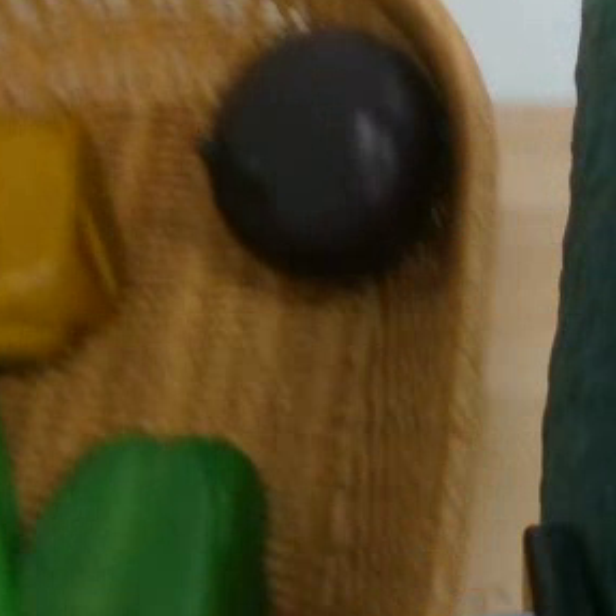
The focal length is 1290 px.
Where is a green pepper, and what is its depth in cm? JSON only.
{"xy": [140, 569], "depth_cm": 35.3}
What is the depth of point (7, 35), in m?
0.471
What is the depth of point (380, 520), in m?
0.418
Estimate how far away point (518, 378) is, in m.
0.441
